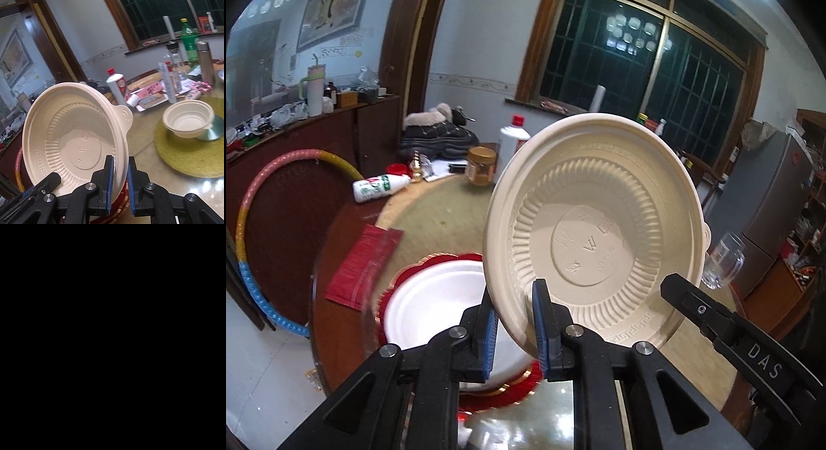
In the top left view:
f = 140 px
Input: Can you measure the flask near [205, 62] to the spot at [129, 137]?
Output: 442 millimetres.
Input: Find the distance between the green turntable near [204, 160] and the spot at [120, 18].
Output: 1735 millimetres.
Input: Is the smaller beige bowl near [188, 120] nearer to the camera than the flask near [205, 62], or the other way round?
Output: The smaller beige bowl.
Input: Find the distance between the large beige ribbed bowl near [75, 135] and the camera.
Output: 177 millimetres.
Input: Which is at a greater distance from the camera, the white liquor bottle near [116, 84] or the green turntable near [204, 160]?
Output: The white liquor bottle.
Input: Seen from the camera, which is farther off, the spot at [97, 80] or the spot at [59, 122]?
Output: The spot at [97, 80].
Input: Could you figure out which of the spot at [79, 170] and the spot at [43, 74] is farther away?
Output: The spot at [43, 74].
